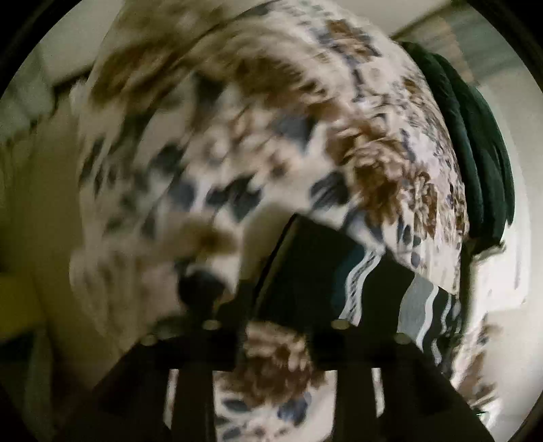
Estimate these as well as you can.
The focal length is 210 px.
Q: Depth reading at the spot at pixel <221, 215>?
A: 136 millimetres
B: 289 millimetres
A: A
Q: Depth reading at the spot at pixel <324, 58>?
A: 175 millimetres
B: 381 millimetres
C: 80 millimetres
D: 37 millimetres
A: A
Q: Depth reading at the spot at pixel <173, 98>?
A: 231 millimetres
B: 783 millimetres
C: 425 millimetres
D: 125 millimetres
A: D
Q: Depth reading at the spot at pixel <207, 257>?
A: 133 millimetres
B: 62 millimetres
A: A
Q: Depth reading at the spot at pixel <418, 85>?
A: 550 millimetres
B: 335 millimetres
C: 1488 millimetres
D: 905 millimetres
A: B
Q: Depth reading at the spot at pixel <410, 83>?
A: 182 millimetres
B: 820 millimetres
C: 301 millimetres
D: 497 millimetres
A: C
Q: Could you tell me how far apart the spot at pixel <418, 85> and the spot at pixel <324, 58> really are?
A: 199 millimetres
B: 397 millimetres
A: B
Q: I want to know how far the spot at pixel <341, 81> is from the camera.
A: 320 millimetres
B: 183 millimetres
C: 561 millimetres
A: B
